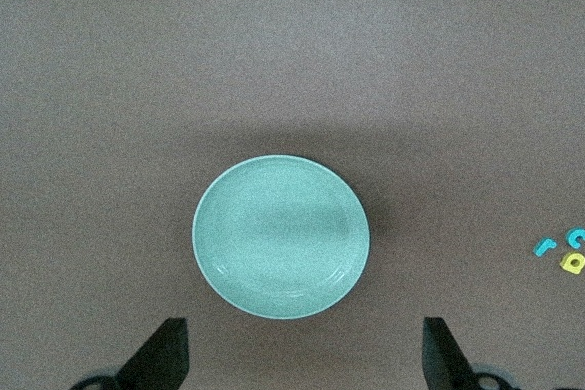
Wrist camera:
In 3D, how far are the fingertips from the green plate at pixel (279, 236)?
305 mm
